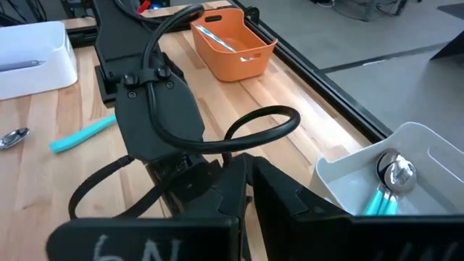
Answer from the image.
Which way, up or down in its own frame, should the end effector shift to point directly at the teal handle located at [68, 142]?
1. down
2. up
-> 1
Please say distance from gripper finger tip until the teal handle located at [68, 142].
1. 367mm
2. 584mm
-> 1
